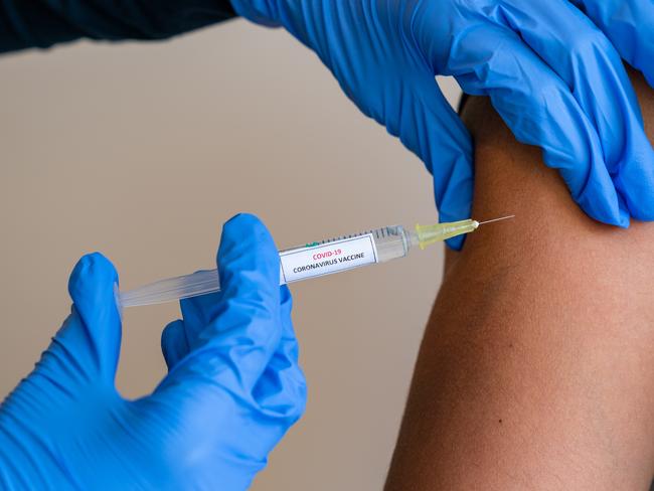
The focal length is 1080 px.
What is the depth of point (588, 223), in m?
0.360
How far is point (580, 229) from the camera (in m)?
0.359
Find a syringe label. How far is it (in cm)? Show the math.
Pixel: (327, 258)
Edges: (281, 268), (375, 248)
Size in pixels = sqrt((375 - 281)^2 + (268 - 248)^2) = 96 px
Real size: about 3.2 cm
Depth = focal length * real size / size in pixels = 1080 * 3.2 / 96 = 36.0 cm
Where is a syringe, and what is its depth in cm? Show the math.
Pixel: (311, 261)
Edges: (121, 300), (513, 215)
Size in pixels = sqrt((513 - 121)^2 + (300 - 215)^2) = 401 px
Real size: about 13.4 cm
Depth = focal length * real size / size in pixels = 1080 * 13.4 / 401 = 36.1 cm
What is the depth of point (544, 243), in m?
0.359
